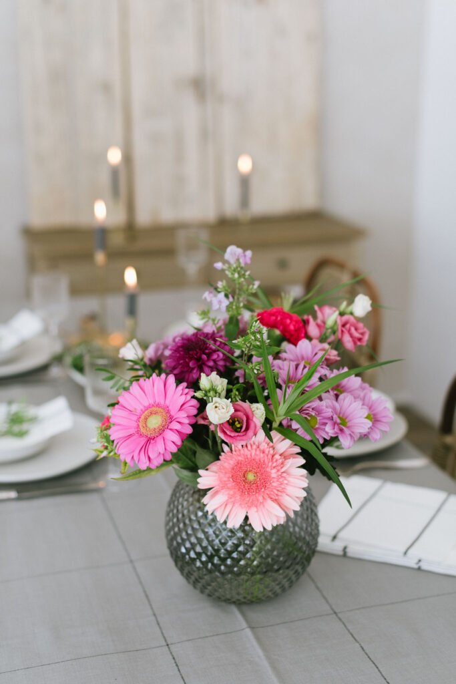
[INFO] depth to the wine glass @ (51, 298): 230.7 cm.
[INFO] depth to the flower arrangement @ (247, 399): 154.0 cm.
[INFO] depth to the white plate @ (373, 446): 194.3 cm.
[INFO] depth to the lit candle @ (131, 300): 225.8 cm.
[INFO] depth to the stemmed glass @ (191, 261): 265.0 cm.
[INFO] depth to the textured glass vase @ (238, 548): 156.1 cm.
